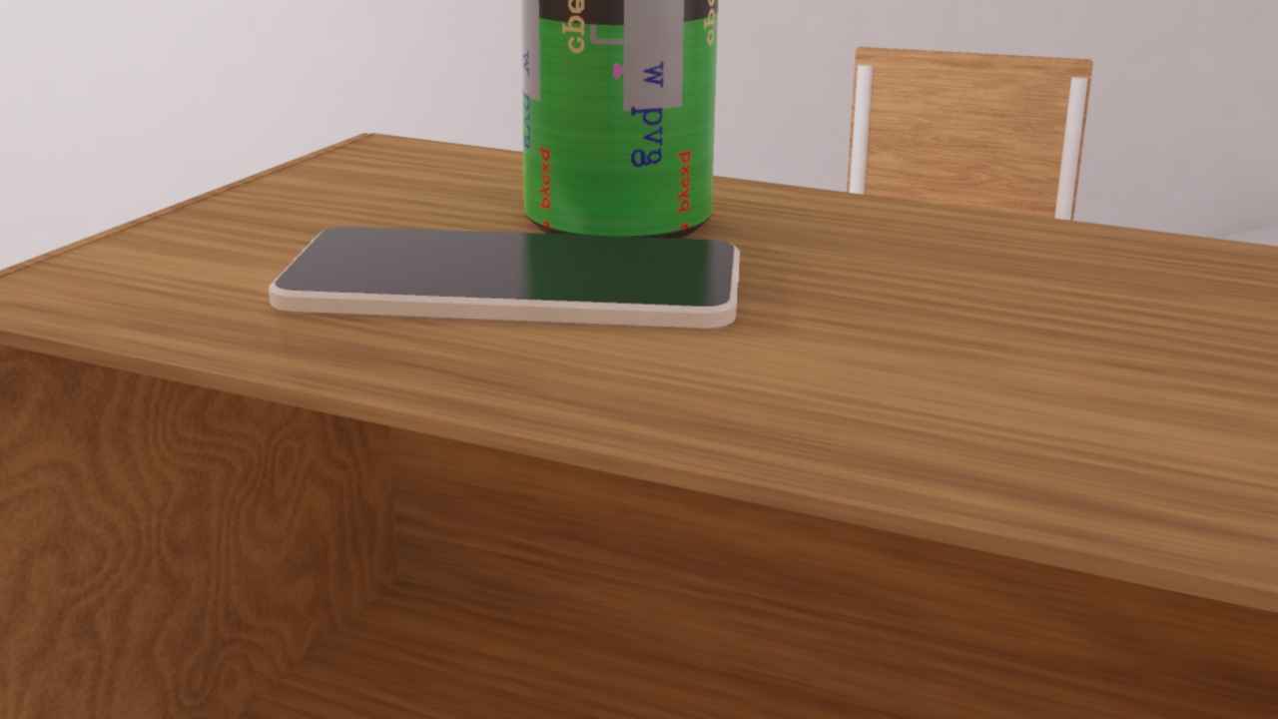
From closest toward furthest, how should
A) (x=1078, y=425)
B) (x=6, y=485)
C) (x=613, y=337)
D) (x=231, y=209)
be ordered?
1. (x=1078, y=425)
2. (x=613, y=337)
3. (x=6, y=485)
4. (x=231, y=209)

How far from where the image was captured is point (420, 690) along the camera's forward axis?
71.7cm

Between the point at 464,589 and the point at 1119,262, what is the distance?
39.5 cm

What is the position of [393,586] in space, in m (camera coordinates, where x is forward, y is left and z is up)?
(0.805, 0.131, -0.122)

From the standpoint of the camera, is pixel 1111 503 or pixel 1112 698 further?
pixel 1112 698

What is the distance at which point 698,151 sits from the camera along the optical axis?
22.12 inches

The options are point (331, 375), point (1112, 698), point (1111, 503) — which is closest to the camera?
point (1111, 503)

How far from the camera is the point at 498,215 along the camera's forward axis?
599mm

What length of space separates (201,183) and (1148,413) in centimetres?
265.7

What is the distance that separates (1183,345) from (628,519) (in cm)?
32.6

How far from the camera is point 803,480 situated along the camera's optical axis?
384 mm

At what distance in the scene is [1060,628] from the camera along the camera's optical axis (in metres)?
0.660

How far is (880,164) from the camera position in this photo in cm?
281.3

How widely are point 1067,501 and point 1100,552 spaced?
0.026 metres

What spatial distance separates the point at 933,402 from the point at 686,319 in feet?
0.290

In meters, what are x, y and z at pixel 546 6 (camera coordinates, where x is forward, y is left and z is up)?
(0.537, 0.033, 0.126)

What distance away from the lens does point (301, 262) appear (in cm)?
51.6

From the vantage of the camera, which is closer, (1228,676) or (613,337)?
(613,337)

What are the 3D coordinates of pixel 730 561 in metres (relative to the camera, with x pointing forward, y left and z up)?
(0.720, -0.044, -0.097)

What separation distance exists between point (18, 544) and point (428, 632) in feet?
0.835

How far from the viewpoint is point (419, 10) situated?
2.984 meters

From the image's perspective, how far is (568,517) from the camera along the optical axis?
2.462 feet

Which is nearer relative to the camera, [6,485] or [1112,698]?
[6,485]
